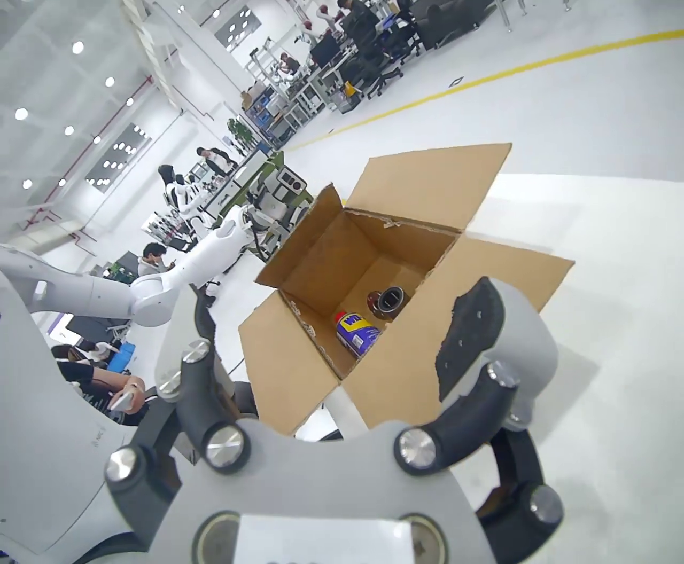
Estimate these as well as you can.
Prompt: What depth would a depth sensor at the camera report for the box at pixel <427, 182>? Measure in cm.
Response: 37.3

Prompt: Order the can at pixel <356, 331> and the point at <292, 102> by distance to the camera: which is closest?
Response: can at pixel <356, 331>

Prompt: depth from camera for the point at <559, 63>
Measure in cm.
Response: 157.4

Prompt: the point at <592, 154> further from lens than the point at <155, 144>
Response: no

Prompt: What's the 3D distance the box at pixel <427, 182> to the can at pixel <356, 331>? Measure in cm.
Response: 27.4

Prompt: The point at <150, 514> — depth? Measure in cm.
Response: 5.2

